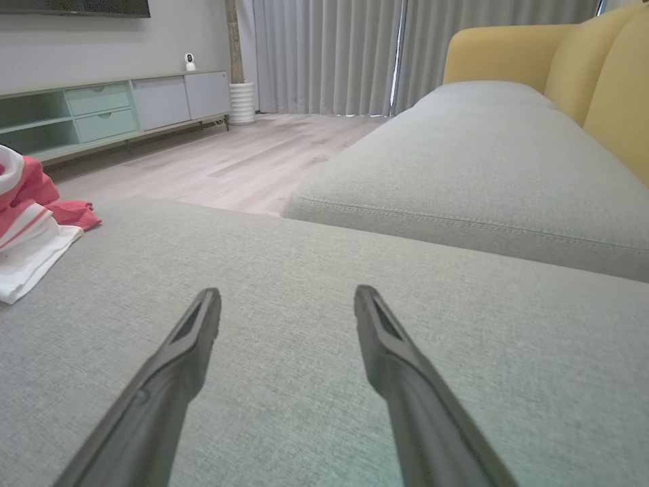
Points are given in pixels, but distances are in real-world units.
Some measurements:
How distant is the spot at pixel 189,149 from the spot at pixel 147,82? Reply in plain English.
Straight-line distance, the spot at pixel 147,82 to the spot at pixel 189,149: 0.5 m.
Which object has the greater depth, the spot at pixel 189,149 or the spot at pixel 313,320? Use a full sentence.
Looking at the spot at pixel 189,149 and the spot at pixel 313,320, the one further back is the spot at pixel 189,149.
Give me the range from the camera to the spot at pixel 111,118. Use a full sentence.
The distance between the lens and the spot at pixel 111,118 is 2.0 m.
